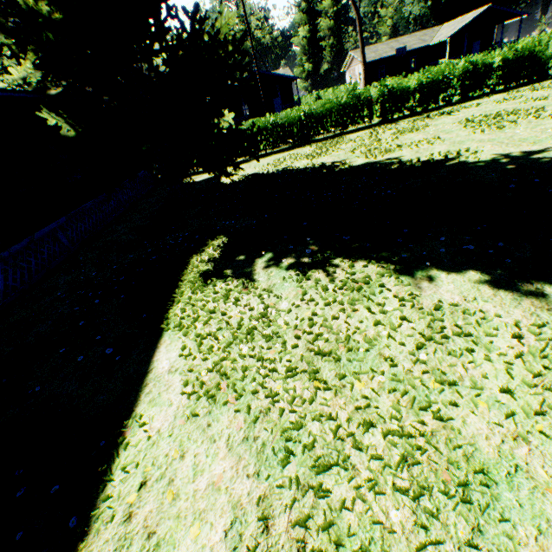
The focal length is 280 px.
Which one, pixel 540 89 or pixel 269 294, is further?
pixel 540 89

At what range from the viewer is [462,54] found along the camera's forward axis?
1735 inches

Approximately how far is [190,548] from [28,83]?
11327mm

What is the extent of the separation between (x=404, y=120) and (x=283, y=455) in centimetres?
1946

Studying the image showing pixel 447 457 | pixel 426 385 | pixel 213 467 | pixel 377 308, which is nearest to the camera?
pixel 447 457

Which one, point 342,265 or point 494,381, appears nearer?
point 494,381

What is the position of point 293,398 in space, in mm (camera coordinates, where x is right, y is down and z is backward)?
(183, 1295, -2931)

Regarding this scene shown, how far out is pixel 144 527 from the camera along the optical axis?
231 centimetres

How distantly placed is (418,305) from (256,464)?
107 inches

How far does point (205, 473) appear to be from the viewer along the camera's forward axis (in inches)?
100

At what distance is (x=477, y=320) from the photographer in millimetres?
3266

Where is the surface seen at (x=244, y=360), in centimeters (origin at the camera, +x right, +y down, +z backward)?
(-40, 109, -358)

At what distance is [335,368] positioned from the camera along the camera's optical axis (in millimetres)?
3141

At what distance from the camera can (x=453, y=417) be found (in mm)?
2457

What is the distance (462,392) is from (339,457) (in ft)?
4.31

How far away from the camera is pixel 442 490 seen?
2026 mm

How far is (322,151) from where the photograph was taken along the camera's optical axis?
46.5 feet

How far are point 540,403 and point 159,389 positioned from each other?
390 cm

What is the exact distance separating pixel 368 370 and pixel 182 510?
2127mm

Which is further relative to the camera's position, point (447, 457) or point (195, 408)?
point (195, 408)

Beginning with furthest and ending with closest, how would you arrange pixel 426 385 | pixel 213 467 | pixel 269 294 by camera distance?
pixel 269 294 > pixel 426 385 > pixel 213 467

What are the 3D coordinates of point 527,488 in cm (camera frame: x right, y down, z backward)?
(178, 150, -196)

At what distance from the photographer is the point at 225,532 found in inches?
84.7
